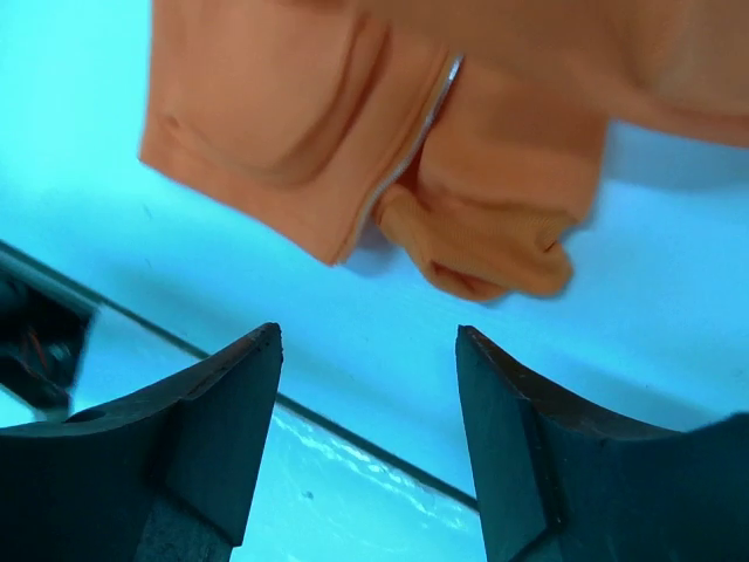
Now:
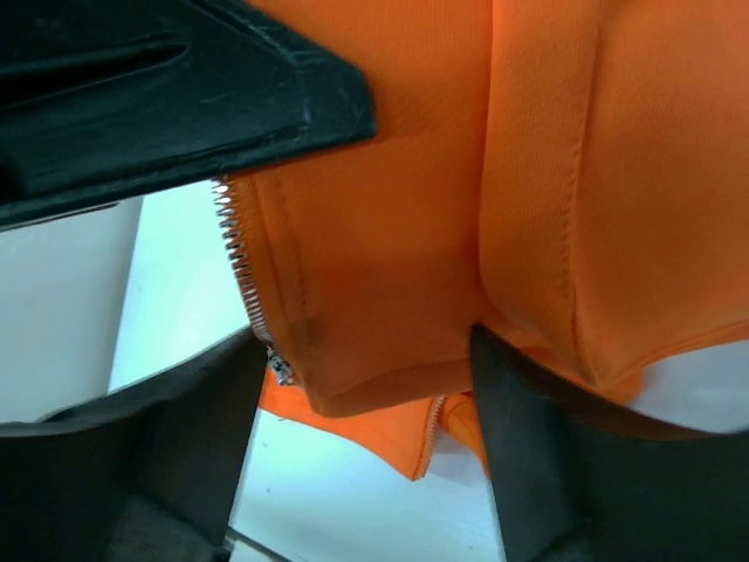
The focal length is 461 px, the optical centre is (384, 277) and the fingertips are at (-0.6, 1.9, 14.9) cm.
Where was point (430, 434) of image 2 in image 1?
[361, 222]
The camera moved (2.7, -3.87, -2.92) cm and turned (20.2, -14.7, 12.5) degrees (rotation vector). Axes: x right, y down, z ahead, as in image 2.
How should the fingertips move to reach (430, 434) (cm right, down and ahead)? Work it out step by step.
In image 1: (361, 222)
Lens distortion: small
With the camera's turn undone = (361, 222) rotated by (-20.2, 14.7, -12.5) degrees = (488, 380)
Shift in x = 488 - 430 = 58 px
Pixels from centre = 488 - 384 = 104 px
Depth = (focal length · move right - pixels from centre · move ahead) / shift = (461 · 2.7 - 104 · (-2.92)) / 58 = (1244.7 - (-303.68)) / 58 = 1548.38 / 58 = 26.7 cm
Right of the camera = (x - centre x) · depth / focal length = (430 - 384) · 26.7 / 461 = 2.7 cm
Down from the camera = (y - centre y) · depth / focal length = (434 - 277) · 26.7 / 461 = 9.1 cm
From the fingertips = (right, down, depth) - fingertips = (2.7, 9.1, 26.7) - (-0.6, 1.9, 14.9) = (3.3, 7.2, 11.8) cm
Would closing now pinch that exact spot? no
